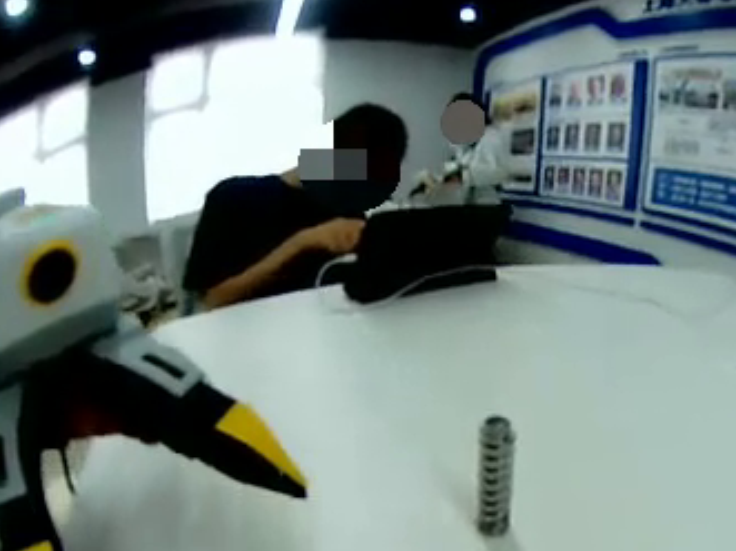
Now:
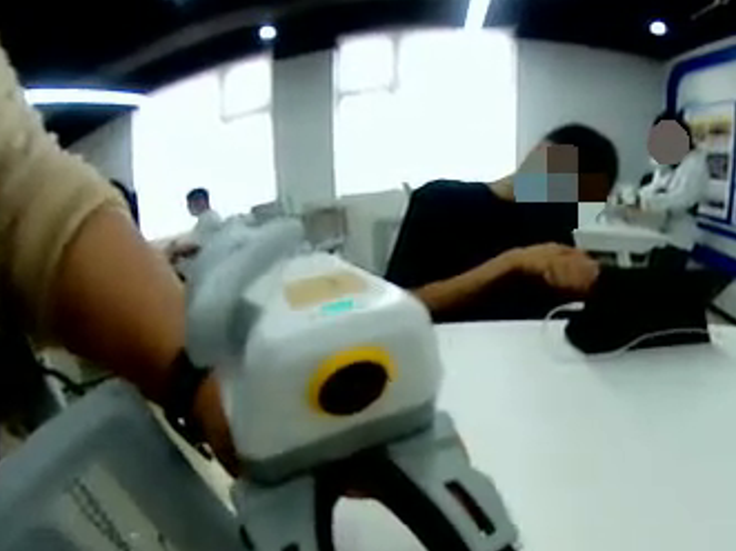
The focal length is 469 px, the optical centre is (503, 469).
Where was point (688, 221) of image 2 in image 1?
[493, 196]
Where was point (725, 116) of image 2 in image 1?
[531, 92]
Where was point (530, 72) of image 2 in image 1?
[338, 73]
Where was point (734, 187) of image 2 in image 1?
[541, 159]
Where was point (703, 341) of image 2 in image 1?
[490, 278]
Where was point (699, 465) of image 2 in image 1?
[474, 370]
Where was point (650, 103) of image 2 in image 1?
[456, 89]
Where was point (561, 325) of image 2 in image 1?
[340, 287]
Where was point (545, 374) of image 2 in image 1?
[318, 326]
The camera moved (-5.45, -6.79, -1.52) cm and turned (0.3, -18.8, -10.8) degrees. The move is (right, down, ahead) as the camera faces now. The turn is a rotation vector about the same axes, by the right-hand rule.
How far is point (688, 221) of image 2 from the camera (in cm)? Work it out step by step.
In image 1: (493, 196)
Lens distortion: too large to triangulate
Depth by eye ≈ 205.7 cm
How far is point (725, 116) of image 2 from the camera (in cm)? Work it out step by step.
In image 1: (531, 92)
Lens distortion: too large to triangulate
Depth by eye ≈ 264.5 cm
